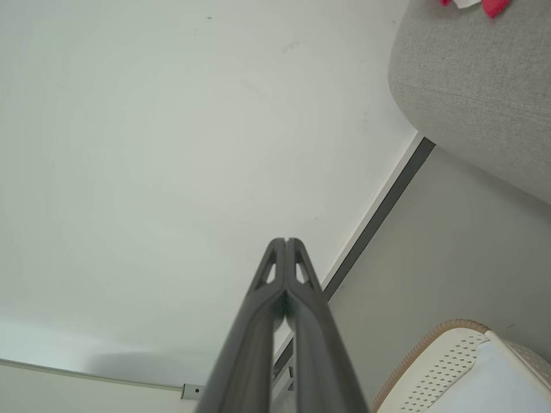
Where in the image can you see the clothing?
[488, 6]

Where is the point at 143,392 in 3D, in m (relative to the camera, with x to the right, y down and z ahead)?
(-0.416, 0.580, 0.838)

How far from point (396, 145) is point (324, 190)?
212mm

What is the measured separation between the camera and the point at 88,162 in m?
0.669

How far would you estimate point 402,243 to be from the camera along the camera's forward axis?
2.322 feet

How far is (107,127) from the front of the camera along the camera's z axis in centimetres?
63.8

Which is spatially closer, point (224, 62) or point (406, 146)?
point (224, 62)

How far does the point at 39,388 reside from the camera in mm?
750

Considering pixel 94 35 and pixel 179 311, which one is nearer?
pixel 94 35

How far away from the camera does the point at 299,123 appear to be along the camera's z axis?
25.96 inches

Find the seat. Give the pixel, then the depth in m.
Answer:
(526, 85), 0.185 m

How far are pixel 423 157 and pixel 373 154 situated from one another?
0.136m

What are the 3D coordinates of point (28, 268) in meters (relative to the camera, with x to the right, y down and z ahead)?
(-0.700, 0.175, 0.789)

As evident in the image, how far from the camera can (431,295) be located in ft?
1.878

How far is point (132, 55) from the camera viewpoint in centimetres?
57.8

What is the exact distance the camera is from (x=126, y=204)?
72.4 centimetres

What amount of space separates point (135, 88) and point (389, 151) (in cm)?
59.6

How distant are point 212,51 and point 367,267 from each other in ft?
2.194

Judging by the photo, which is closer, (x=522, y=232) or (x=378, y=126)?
(x=522, y=232)
